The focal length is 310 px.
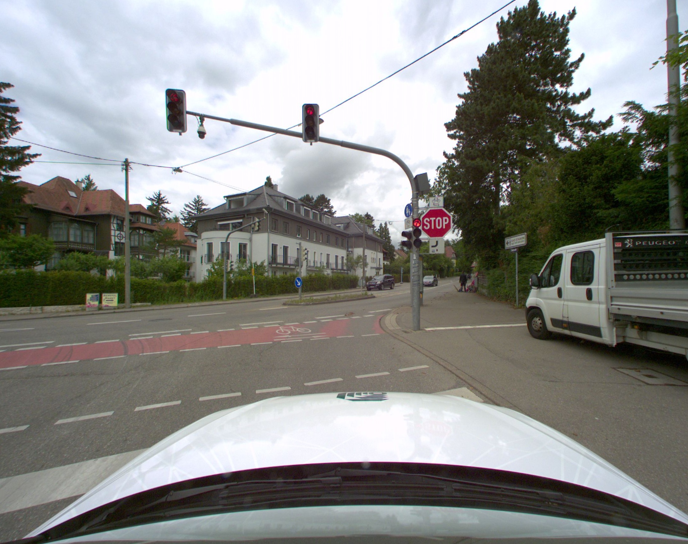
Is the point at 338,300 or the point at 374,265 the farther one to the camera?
the point at 374,265

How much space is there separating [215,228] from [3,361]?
117 feet

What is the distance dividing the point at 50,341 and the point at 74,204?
50.0 metres

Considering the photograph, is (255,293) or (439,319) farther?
(255,293)

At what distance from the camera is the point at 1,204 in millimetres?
30911

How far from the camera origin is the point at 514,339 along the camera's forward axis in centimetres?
704

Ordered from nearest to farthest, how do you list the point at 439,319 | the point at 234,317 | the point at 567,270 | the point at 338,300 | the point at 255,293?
the point at 567,270 → the point at 439,319 → the point at 234,317 → the point at 338,300 → the point at 255,293

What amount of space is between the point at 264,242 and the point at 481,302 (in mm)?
26825

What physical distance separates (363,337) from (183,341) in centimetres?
441

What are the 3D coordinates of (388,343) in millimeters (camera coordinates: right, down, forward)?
(1055, 1656, 7115)

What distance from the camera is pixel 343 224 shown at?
204 ft

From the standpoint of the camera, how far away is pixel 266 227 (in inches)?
1433

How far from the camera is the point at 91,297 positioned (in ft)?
66.6

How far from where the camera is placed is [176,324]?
35.6 ft

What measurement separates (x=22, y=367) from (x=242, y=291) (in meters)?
22.0

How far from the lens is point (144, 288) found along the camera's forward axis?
2304 centimetres

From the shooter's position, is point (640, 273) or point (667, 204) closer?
point (640, 273)

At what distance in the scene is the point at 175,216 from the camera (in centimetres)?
7618

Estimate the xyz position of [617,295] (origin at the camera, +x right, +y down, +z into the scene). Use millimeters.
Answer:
(4353, 372, 4679)

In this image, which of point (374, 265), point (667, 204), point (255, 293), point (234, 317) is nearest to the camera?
point (667, 204)

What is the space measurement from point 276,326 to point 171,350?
3340mm

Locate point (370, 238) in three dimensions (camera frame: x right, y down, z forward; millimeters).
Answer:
(5401, -6794, 62416)

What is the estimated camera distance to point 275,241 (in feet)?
123
